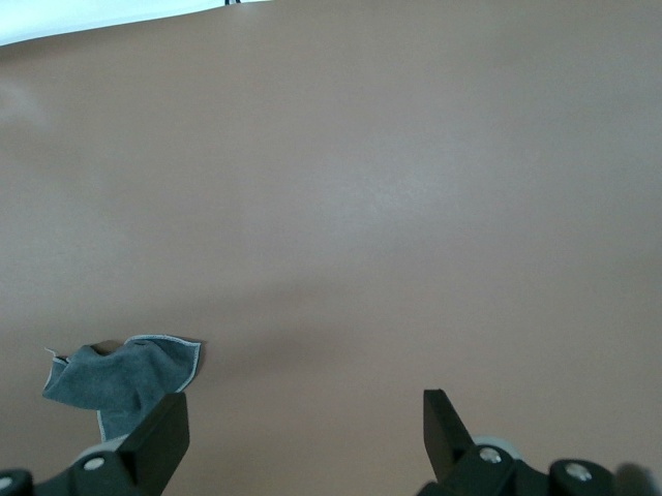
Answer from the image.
Prompt: the depth at the point at (290,235)? Use cm. Roughly is fine. Format: JSON
Response: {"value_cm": 61}

Prompt: What is the distance between the point at (290,235) and the point at (258,124), measured point to point? Use cm. Roughly is fine. Format: JSON
Response: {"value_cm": 17}

Prompt: Length of the straight line joining the point at (37,399) and the point at (100,343)? Use cm. Roughly is fine. Format: JSON
Response: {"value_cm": 14}

Prompt: Find the distance between the point at (258,124) and the camera. Use cm. Roughly is fine. Format: JSON
Response: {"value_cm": 60}

Prompt: Give me the depth of the point at (281,114). Use cm. Roughly is fine. Format: JSON
Response: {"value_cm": 60}

Prompt: What's the range from the camera to the point at (120,51)? Use cm. Roughly is fine. Format: JSON
Response: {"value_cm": 60}

Prompt: If I'm looking through this camera, how far away is the point at (287,253)? Use cm. Roughly is fine. Format: JSON
Response: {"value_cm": 62}

